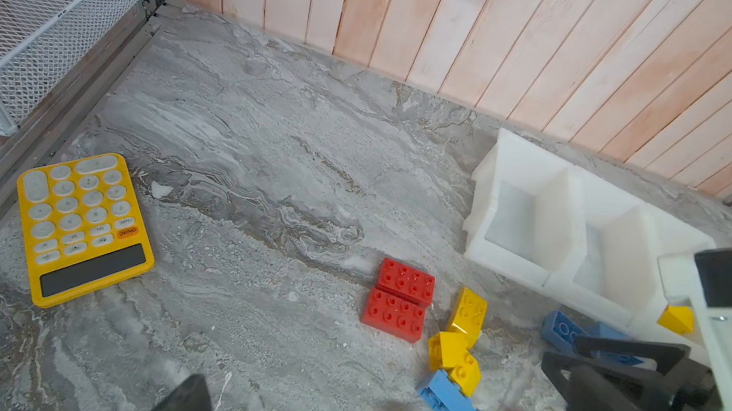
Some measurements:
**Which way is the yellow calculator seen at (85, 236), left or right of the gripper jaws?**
left

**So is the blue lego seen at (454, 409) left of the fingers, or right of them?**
right

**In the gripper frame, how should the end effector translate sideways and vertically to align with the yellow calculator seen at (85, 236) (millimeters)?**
left 274 / down 100

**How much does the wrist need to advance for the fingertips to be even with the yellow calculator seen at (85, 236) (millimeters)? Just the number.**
219

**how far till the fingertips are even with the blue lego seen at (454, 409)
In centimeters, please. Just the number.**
15.5

